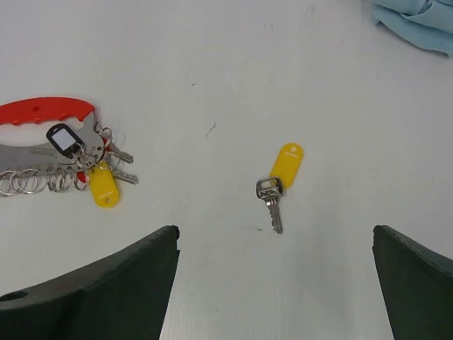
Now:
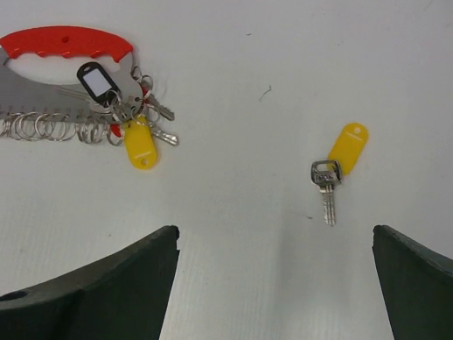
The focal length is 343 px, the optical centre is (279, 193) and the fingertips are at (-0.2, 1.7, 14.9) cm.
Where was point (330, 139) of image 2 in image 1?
[270, 160]
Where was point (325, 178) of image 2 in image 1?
[269, 193]
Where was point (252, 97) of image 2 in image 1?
[199, 135]
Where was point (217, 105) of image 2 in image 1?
[169, 145]
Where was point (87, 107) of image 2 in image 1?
[56, 160]
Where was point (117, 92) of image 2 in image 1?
[81, 144]
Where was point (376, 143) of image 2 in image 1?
[310, 157]
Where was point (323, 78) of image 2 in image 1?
[259, 111]
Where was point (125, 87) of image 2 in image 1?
[88, 139]
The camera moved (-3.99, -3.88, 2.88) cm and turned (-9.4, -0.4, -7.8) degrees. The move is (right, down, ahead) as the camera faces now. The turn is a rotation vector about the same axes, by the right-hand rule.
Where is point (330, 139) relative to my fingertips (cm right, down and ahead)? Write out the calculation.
Match in image 1: (270, 160)
Lens distortion: small
Corrected for the turn = (270, 160) rotated by (9.4, 0.4, 7.8) degrees = (281, 101)
Shift in x = 281 - 330 = -49 px
Pixels from centre = 281 - 279 = 2 px
Depth = (focal length * move right - pixels from centre * move ahead) / shift = (343 * (-3.99) - 2 * 2.88) / (-49) = (-1368.57 - 5.76) / (-49) = -1374.33 / (-49) = 28.0 cm
Right of the camera = (x - centre x) * depth / focal length = (330 - 279) * 28.0 / 343 = 4.2 cm
Down from the camera = (y - centre y) * depth / focal length = (139 - 193) * 28.0 / 343 = -4.4 cm
From the fingertips = (right, down, depth) - fingertips = (4.2, -4.4, 28.0) - (-0.2, 1.7, 14.9) = (4.4, -6.1, 13.1) cm
Would closing now pinch that exact spot? no
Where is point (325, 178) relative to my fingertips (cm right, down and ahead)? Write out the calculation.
Match in image 1: (269, 193)
Lens distortion: small
Corrected for the turn = (269, 193) rotated by (9.4, 0.4, 7.8) degrees = (275, 135)
Shift in x = 275 - 325 = -50 px
Pixels from centre = 275 - 279 = -4 px
Depth = (focal length * move right - pixels from centre * move ahead) / shift = (343 * (-3.99) - (-4) * 2.88) / (-50) = (-1368.57 - (-11.52)) / (-50) = -1357.05 / (-50) = 27.1 cm
Right of the camera = (x - centre x) * depth / focal length = (325 - 279) * 27.1 / 343 = 3.6 cm
Down from the camera = (y - centre y) * depth / focal length = (178 - 193) * 27.1 / 343 = -1.2 cm
From the fingertips = (right, down, depth) - fingertips = (3.6, -1.2, 27.1) - (-0.2, 1.7, 14.9) = (3.8, -2.9, 12.2) cm
Would closing now pinch that exact spot? no
